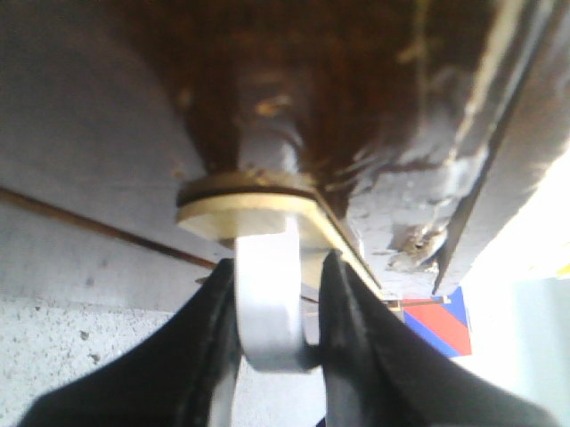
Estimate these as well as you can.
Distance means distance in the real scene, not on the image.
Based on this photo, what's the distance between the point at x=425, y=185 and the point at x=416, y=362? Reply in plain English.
Straight-line distance, the point at x=425, y=185 to the point at x=416, y=362: 3.5 centimeters.
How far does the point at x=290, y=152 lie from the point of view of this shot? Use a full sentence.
From where the picture was taken, the point at x=290, y=152 is about 7.2 centimeters away.
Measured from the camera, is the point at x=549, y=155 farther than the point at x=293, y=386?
nope
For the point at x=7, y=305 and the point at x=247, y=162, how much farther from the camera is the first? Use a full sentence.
The difference in camera distance, the point at x=7, y=305 minus the point at x=247, y=162, is 13.7 centimeters.
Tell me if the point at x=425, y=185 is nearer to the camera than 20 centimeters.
yep
